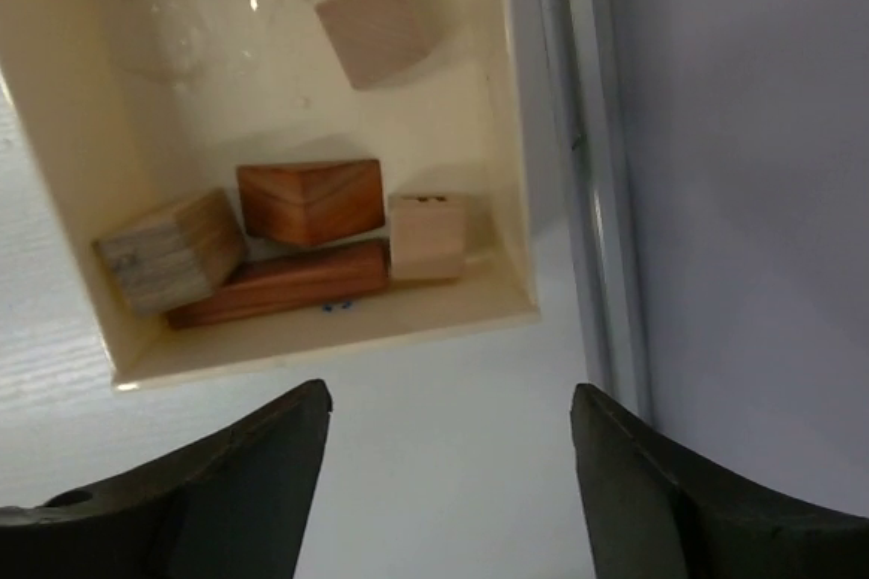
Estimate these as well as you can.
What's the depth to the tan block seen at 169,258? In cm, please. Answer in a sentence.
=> The photo places the tan block seen at 169,258 at a depth of 19.6 centimeters.
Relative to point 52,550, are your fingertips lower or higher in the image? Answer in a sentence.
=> The fingertips are higher in the image.
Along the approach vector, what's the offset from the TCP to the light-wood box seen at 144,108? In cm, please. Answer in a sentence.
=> Along where the gripper points, the separation between its tips and the light-wood box seen at 144,108 is 13.2 centimeters.
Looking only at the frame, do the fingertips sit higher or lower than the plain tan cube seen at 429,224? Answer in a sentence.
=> In the frame, the fingertips appear lower than the plain tan cube seen at 429,224.
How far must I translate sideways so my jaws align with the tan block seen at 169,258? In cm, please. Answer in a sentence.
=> The left-right offset of the tan block seen at 169,258 with respect to the end effector is 9.6 centimeters to the left.
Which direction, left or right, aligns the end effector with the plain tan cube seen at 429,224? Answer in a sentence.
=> Relative to my fingers, the plain tan cube seen at 429,224 is on my left.
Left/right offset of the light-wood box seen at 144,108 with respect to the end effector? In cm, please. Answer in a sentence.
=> For the fingers to line up with the light-wood box seen at 144,108, the hand should shift 12.6 centimeters to the left.
